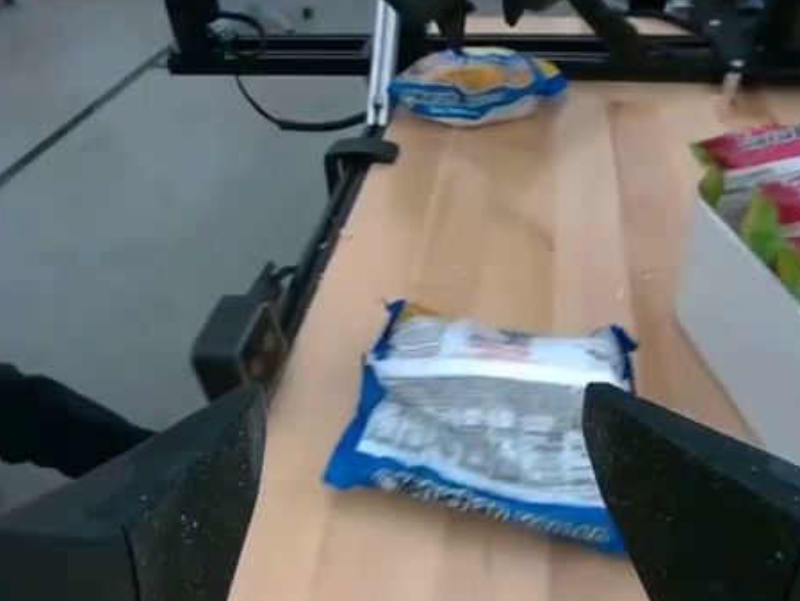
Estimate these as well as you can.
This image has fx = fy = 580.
1. What three-part shift, in the hand's frame, reaches the red-edged Maruchan packet at (770, 152), in cm?
About 17.1 centimetres right, 2.8 centimetres up and 17.5 centimetres forward.
